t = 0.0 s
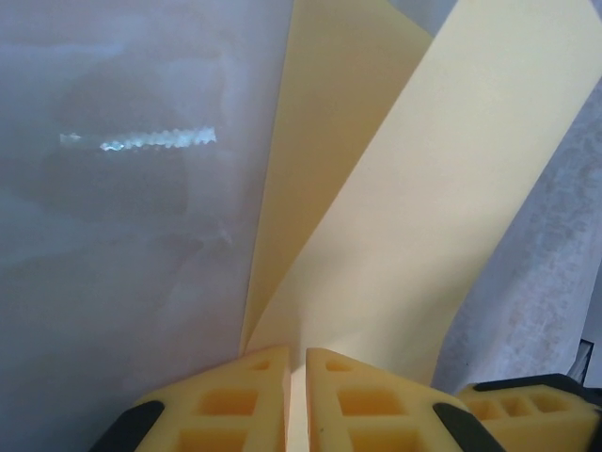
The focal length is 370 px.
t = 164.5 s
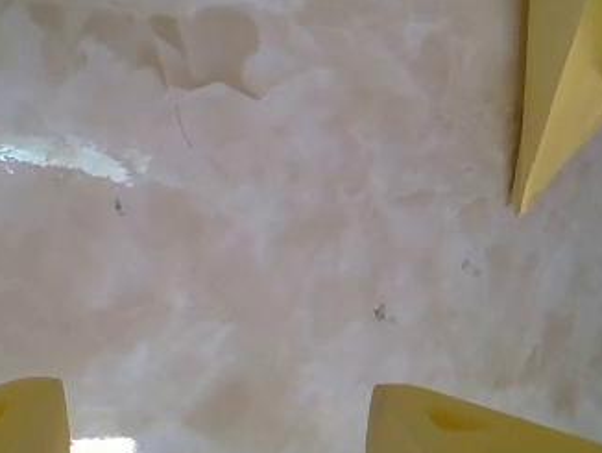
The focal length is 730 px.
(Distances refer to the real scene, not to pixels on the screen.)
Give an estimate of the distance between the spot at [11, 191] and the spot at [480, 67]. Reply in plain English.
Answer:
Measured in 3D, the distance from the spot at [11, 191] to the spot at [480, 67] is 20.3 cm.
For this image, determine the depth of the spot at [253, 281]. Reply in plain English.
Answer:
The range from the camera to the spot at [253, 281] is 24.3 cm.
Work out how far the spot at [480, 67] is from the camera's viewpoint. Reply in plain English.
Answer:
The camera depth at the spot at [480, 67] is 30.7 cm.
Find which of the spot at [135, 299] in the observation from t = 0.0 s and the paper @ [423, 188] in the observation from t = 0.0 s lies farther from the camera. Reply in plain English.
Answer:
Ranking the spot at [135, 299] in the observation from t = 0.0 s and the paper @ [423, 188] in the observation from t = 0.0 s by depth, the farther comes out as the paper @ [423, 188] in the observation from t = 0.0 s.
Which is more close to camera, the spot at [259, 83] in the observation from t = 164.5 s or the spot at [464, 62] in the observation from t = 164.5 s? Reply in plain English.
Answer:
Of the spot at [259, 83] in the observation from t = 164.5 s and the spot at [464, 62] in the observation from t = 164.5 s, the shallower in depth is the spot at [259, 83] in the observation from t = 164.5 s.
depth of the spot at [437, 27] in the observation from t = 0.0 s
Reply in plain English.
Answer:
In camera coordinates, the spot at [437, 27] in the observation from t = 0.0 s has a depth of 10.4 cm.
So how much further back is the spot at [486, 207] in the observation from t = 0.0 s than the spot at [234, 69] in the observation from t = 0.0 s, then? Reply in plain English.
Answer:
Relative to the camera, the spot at [486, 207] in the observation from t = 0.0 s is deeper than the spot at [234, 69] in the observation from t = 0.0 s by 8.3 cm.
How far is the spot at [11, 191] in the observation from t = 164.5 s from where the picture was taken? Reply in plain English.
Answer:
Relative to the camera, the spot at [11, 191] in the observation from t = 164.5 s sits at a depth of 18.1 cm.
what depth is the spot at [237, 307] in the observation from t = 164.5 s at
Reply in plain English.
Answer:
The spot at [237, 307] in the observation from t = 164.5 s lies at roughly 23.9 cm from the camera.
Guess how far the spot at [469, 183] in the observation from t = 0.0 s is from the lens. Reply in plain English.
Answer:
The estimated depth of the spot at [469, 183] in the observation from t = 0.0 s from the camera is 13.4 cm.
